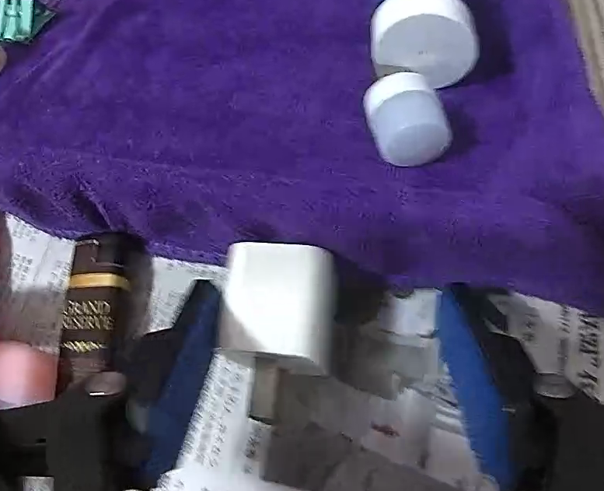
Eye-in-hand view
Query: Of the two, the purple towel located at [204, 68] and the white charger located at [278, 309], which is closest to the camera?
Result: the white charger
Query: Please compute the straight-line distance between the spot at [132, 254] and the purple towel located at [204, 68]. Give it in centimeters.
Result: 8.4 centimeters
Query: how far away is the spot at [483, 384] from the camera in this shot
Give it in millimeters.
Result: 85 millimeters
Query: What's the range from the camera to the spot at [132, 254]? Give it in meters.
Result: 0.151 meters
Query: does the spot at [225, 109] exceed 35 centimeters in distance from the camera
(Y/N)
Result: N
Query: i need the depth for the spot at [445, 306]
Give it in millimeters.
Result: 114 millimeters
